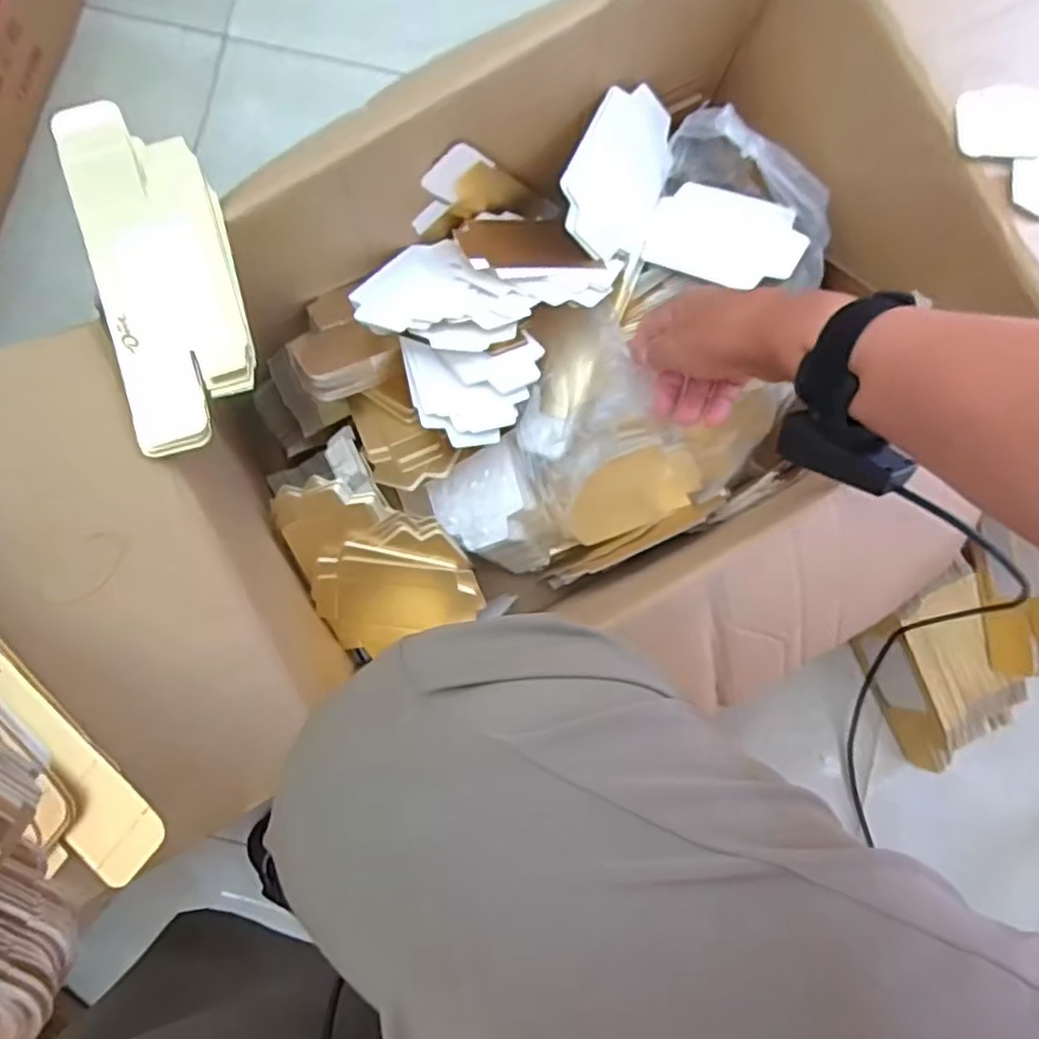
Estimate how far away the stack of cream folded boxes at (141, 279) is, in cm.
41.8
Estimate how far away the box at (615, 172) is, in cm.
52.7
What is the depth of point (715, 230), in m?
0.53
